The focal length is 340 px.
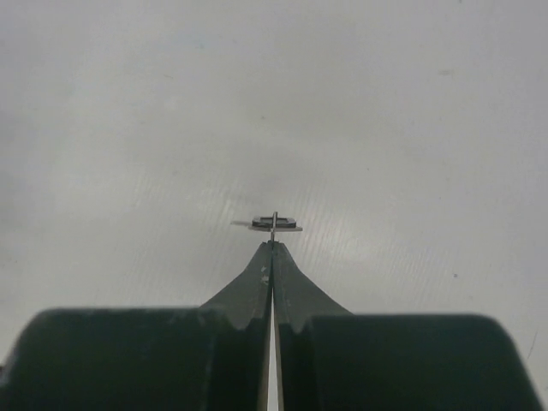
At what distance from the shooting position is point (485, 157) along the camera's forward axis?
0.928 feet

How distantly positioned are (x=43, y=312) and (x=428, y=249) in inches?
12.71

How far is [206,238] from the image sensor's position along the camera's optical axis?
27.4 centimetres

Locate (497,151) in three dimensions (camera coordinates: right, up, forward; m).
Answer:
(0.190, 0.051, 0.283)

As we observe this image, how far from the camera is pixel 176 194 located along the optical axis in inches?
10.73

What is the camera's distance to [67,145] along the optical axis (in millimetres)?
268

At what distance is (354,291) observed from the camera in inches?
11.01

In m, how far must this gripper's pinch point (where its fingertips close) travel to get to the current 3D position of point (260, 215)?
0.127

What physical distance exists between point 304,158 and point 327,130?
3.0 cm

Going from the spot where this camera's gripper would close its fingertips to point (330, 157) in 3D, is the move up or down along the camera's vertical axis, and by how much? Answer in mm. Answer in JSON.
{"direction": "up", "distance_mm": 61}

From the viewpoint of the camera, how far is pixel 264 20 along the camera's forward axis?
27.4 centimetres

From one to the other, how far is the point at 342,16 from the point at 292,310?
278mm

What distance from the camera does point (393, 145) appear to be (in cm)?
28.0

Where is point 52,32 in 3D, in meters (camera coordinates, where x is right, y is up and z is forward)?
(-0.180, 0.144, 0.267)

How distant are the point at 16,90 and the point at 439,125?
349mm

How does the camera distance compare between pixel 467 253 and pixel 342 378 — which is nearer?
pixel 342 378

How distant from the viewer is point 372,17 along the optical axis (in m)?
0.278

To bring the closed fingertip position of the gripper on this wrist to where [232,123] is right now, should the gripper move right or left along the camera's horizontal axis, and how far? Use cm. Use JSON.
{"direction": "left", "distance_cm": 3.4}

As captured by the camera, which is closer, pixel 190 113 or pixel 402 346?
pixel 402 346

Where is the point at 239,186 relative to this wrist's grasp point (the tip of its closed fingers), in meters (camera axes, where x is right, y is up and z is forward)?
(-0.028, 0.037, 0.125)

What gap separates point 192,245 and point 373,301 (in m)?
0.159

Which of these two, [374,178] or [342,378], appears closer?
[342,378]

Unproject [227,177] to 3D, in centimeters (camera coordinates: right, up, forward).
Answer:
(-3.9, 2.7, 27.4)

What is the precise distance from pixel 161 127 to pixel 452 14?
0.861 ft

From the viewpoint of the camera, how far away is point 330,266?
0.279m
